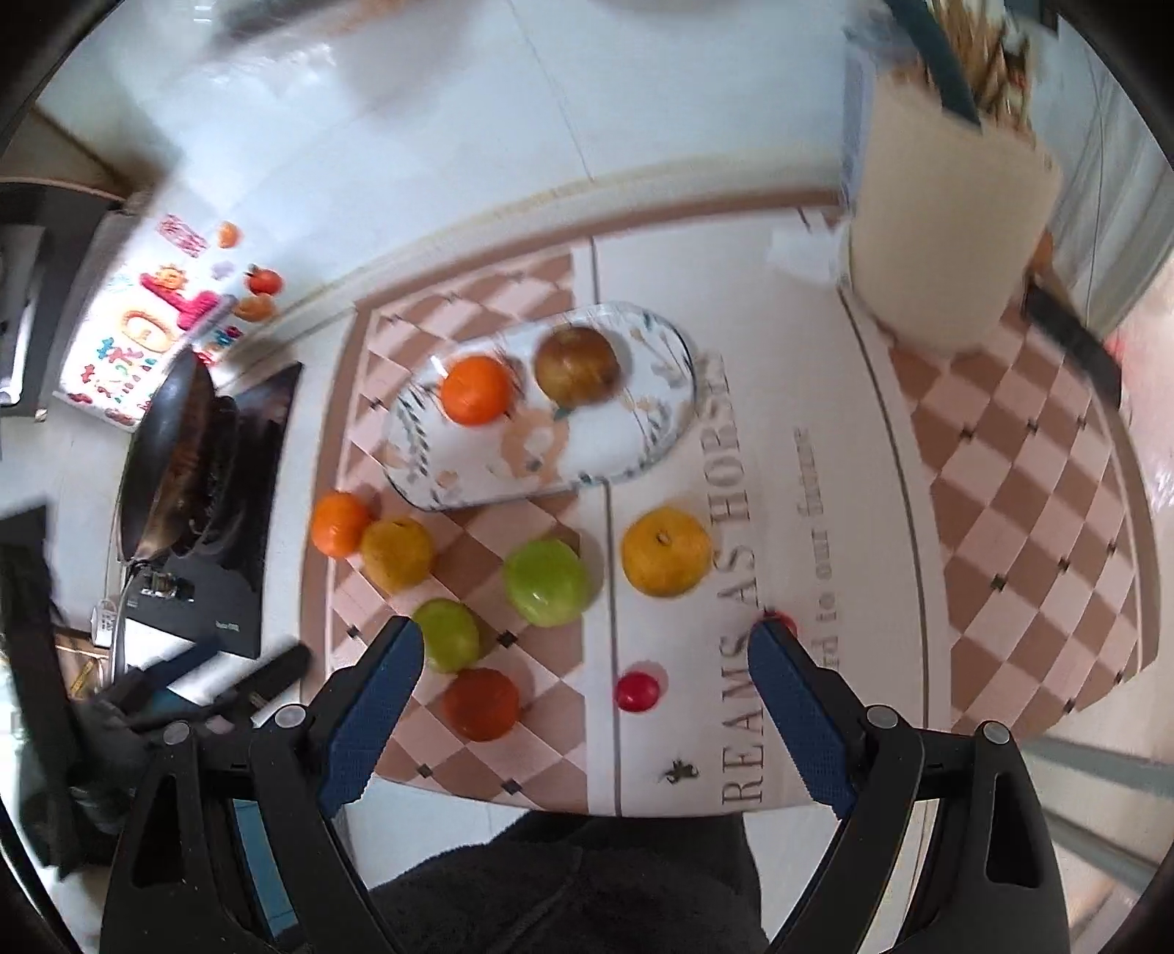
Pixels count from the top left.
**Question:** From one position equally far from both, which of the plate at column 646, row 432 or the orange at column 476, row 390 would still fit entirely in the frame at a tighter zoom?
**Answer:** The orange.

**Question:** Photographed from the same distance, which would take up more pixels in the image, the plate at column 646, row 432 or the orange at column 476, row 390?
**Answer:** The plate.

